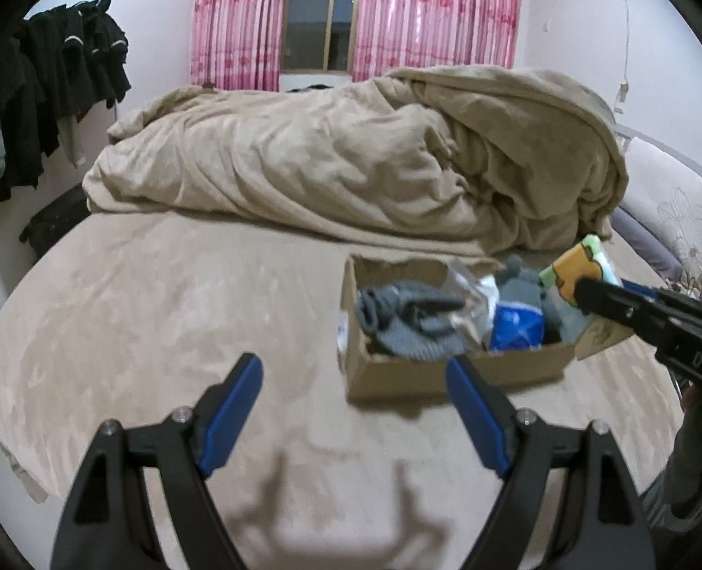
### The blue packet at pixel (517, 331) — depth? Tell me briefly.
The blue packet at pixel (517, 331) sits about 236 mm away.

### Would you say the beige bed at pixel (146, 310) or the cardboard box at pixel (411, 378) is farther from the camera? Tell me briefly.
That's the beige bed.

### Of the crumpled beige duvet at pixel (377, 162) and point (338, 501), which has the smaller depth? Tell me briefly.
That's point (338, 501).

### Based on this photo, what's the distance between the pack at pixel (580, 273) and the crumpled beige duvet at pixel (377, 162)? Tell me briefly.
Around 308 mm.

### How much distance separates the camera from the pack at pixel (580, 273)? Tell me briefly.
Somewhere near 125 mm.

